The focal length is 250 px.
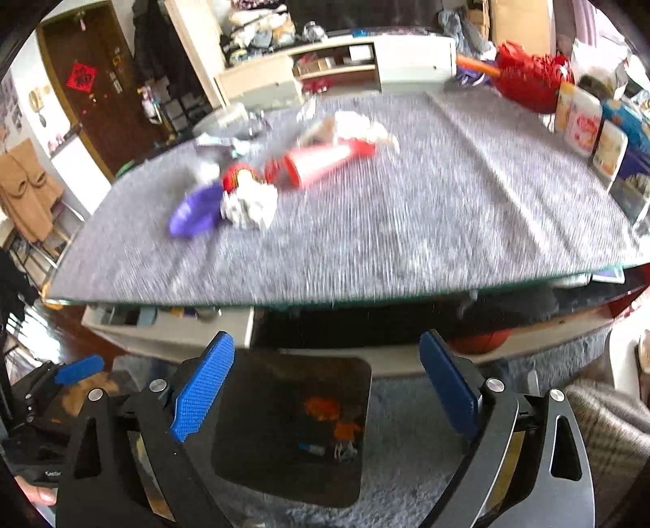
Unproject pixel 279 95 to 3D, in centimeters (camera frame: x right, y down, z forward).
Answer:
(-28.2, -107.7, 128.3)

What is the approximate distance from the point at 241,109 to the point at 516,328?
1.52m

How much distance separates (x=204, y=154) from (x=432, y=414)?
56.8 cm

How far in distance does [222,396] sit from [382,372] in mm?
286

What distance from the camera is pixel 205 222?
0.22 meters

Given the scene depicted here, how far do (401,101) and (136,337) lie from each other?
656 mm

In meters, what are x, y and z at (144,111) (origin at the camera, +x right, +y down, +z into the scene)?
(-1.656, -1.433, 1.505)

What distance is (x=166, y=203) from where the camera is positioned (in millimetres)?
301

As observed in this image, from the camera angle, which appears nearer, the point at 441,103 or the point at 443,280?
the point at 443,280

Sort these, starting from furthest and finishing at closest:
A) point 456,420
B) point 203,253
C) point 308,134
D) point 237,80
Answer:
1. point 237,80
2. point 308,134
3. point 203,253
4. point 456,420

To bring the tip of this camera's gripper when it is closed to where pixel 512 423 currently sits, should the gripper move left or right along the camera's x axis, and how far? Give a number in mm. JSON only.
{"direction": "right", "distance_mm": 54}

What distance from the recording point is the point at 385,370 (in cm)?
42.4

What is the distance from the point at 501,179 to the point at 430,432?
1.474 feet

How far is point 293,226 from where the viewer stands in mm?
206

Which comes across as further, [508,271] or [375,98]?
[375,98]

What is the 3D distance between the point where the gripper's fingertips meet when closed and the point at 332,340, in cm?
20.1

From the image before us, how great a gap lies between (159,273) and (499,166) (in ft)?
1.21

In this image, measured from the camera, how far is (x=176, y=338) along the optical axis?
35.7 cm

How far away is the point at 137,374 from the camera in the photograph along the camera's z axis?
544mm

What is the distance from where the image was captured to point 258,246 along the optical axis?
0.20 meters

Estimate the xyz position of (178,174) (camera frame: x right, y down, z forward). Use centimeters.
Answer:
(-24.7, -15.9, 35.3)

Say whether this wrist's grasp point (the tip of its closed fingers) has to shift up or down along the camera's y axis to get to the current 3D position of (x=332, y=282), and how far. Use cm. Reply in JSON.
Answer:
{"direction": "up", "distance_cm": 2.7}

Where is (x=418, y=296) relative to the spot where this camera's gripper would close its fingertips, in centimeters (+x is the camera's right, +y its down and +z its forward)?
(5.7, -1.9, 1.8)

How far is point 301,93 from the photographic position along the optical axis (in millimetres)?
1322

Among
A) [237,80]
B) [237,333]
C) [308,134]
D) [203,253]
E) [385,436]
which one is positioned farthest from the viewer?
[237,80]

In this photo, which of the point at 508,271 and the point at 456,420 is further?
the point at 508,271

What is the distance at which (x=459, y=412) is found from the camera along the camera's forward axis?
2.53 inches
